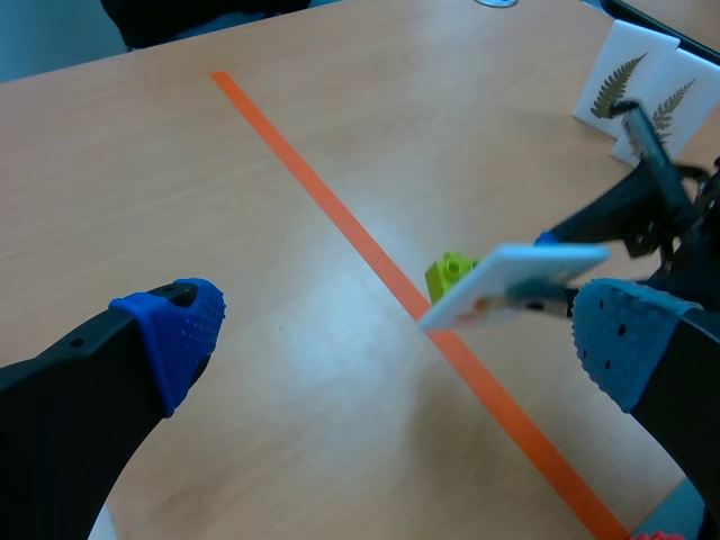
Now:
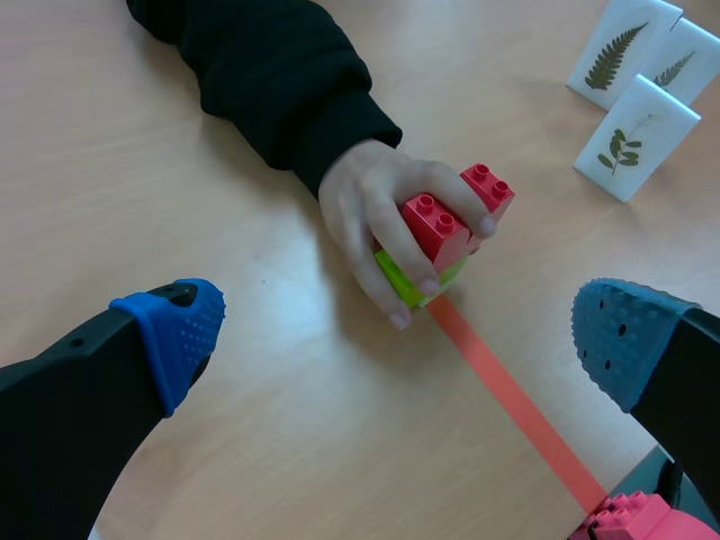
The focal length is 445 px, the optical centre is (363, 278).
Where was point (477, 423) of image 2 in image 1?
[491, 462]
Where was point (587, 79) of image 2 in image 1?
[593, 109]
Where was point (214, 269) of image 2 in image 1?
[236, 317]
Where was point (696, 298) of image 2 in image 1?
hidden
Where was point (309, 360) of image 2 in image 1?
[326, 404]
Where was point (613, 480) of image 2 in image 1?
[635, 520]
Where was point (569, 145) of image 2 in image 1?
[578, 176]
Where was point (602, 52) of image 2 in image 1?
[605, 83]
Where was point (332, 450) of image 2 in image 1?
[349, 492]
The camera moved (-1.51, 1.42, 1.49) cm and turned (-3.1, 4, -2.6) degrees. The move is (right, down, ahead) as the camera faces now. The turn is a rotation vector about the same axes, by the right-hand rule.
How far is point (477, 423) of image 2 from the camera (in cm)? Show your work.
Same point in image 1: (491, 462)
Lens distortion: small
Corrected for the turn = (491, 462) rotated by (3.1, -4, 2.6) degrees = (448, 436)
Disparity in x = 448 - 477 = -29 px
Pixels from centre = 448 - 363 = 85 px
Depth = (focal length × move right - pixels from centre × move ahead) / disparity = (445 × (-1.51) - 85 × 1.49) / (-29) = (-671.95 - 126.65) / (-29) = -798.6 / (-29) = 27.5 cm
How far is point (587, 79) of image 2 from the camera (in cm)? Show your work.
Same point in image 1: (593, 109)
Lens distortion: small
Corrected for the turn = (593, 109) rotated by (3.1, -4, 2.6) degrees = (567, 97)
Disparity in x = 567 - 587 = -20 px
Pixels from centre = 567 - 363 = 204 px
Depth = (focal length × move right - pixels from centre × move ahead) / disparity = (445 × (-1.51) - 204 × 1.49) / (-20) = (-671.95 - 303.96) / (-20) = -975.91 / (-20) = 48.8 cm
